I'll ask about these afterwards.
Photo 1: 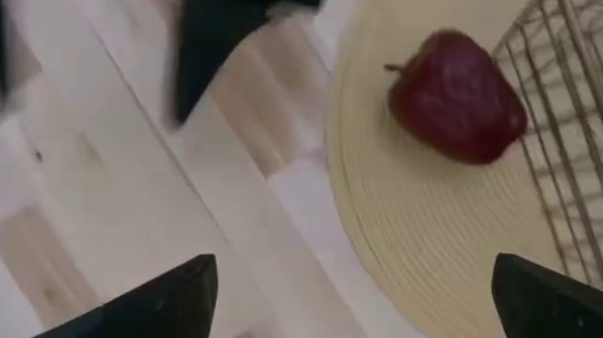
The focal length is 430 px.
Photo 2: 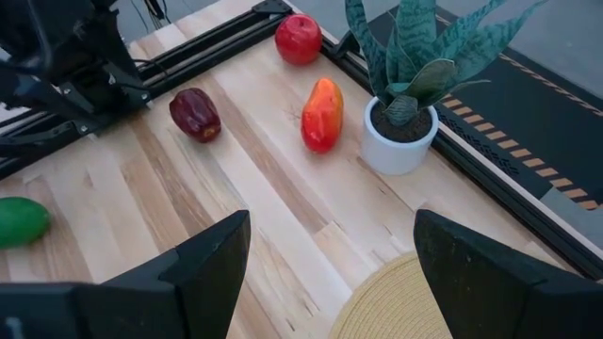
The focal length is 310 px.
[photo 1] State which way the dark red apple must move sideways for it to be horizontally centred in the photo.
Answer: left
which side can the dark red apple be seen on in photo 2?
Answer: left
